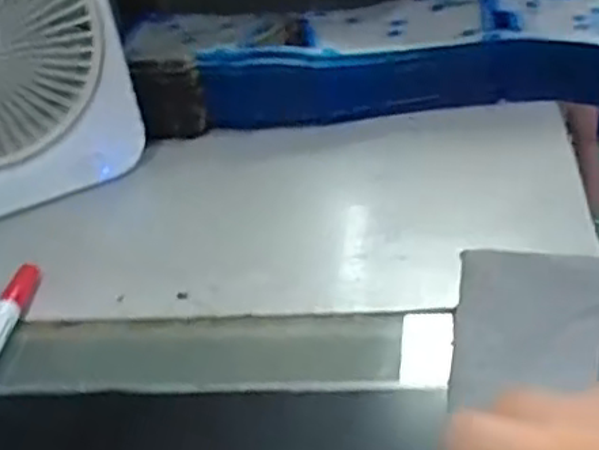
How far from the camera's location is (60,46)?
0.561 metres

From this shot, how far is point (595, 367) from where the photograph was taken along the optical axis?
0.364 metres

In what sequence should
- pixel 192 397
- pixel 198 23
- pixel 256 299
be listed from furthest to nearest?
pixel 198 23 > pixel 256 299 > pixel 192 397

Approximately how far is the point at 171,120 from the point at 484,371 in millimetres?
370

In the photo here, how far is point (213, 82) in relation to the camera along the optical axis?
649 mm

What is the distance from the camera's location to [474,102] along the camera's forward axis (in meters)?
0.656

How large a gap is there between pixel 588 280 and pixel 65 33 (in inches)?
14.94

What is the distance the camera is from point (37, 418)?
1.343 ft

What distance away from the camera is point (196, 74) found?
0.646 metres

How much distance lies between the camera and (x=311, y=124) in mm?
660

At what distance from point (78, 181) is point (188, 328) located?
19.9cm

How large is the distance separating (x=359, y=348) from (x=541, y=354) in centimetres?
9.3

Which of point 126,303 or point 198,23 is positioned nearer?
point 126,303

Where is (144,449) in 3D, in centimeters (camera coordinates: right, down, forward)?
(-7.5, 11.0, 40.1)

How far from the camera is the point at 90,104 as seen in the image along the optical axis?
0.581 meters

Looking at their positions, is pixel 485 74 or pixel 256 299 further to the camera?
pixel 485 74

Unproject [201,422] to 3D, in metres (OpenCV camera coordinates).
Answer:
(-0.047, 0.096, 0.398)

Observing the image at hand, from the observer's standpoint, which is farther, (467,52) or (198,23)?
(198,23)

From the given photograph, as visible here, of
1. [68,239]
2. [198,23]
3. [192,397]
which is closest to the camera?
[192,397]

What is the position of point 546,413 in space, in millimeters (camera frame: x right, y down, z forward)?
(85, 65, 274)

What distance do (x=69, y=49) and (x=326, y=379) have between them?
1.025ft

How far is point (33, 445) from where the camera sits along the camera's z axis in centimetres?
40.5

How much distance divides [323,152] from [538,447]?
386mm
